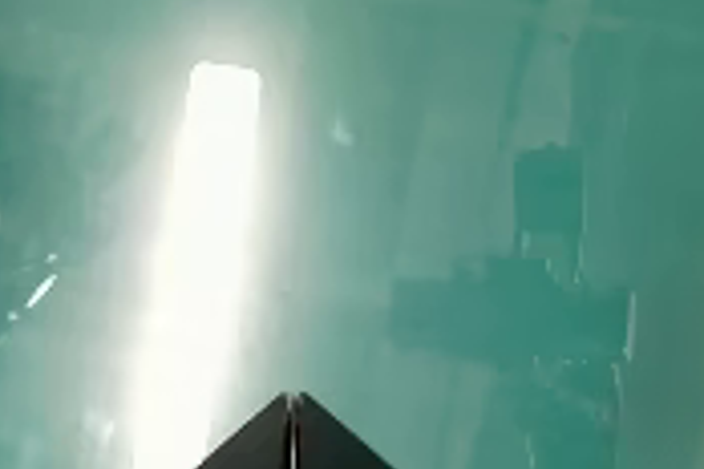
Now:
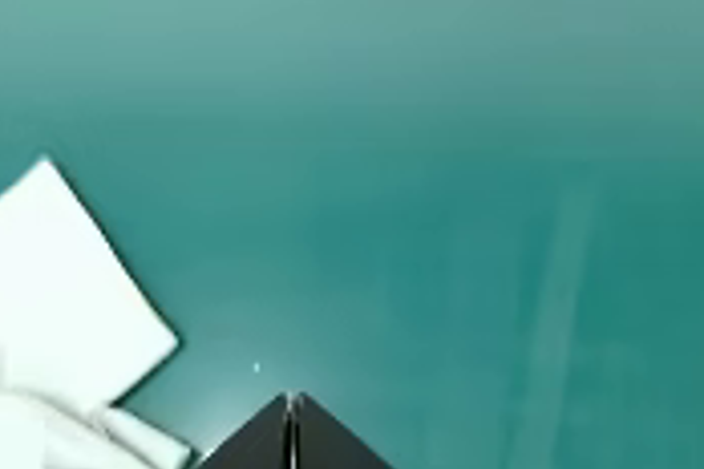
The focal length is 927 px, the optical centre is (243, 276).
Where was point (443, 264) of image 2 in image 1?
out of view
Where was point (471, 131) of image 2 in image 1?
out of view
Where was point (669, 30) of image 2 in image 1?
out of view
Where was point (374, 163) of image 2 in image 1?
out of view
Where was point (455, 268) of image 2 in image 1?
out of view
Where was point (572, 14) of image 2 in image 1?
out of view
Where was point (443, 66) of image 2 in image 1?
out of view
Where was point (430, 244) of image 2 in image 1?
out of view
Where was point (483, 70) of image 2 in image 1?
out of view
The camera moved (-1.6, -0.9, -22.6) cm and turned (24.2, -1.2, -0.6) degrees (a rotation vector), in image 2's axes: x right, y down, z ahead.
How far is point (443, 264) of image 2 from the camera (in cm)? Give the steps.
Same point in image 1: out of view, so can't triangulate
Estimated depth ≈ 51.4 cm
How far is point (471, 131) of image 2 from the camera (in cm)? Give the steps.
Same point in image 1: out of view, so can't triangulate
Estimated depth ≈ 52.8 cm
